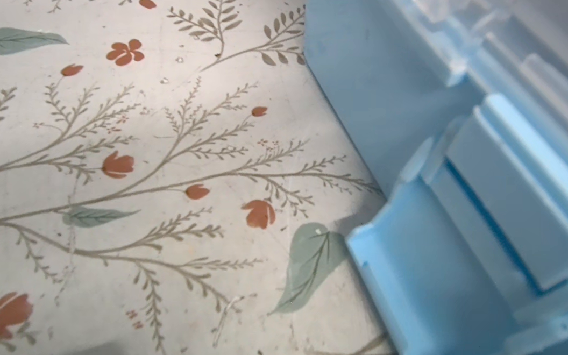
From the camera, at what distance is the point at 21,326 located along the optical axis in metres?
0.11

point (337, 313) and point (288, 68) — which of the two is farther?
point (288, 68)

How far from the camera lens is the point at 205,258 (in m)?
0.12

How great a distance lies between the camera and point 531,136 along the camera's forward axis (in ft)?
0.19

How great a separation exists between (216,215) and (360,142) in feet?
0.20

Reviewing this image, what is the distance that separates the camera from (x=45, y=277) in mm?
120

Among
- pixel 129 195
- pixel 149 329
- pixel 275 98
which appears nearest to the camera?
pixel 149 329

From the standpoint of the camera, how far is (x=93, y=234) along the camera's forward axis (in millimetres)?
128

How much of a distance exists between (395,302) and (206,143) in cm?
9.2

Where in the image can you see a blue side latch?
(444, 297)

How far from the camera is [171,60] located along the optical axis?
0.570 feet

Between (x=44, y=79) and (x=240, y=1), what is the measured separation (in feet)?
0.33

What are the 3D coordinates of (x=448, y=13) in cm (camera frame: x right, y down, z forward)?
(3.6, -3.4, 7.6)

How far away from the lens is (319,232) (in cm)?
13.1

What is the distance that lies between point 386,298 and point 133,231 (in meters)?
0.09

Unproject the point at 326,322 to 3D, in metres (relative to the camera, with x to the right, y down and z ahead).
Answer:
(0.014, 0.043, 0.115)

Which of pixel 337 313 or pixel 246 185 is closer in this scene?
pixel 337 313

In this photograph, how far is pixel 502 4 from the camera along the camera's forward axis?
2.71 inches
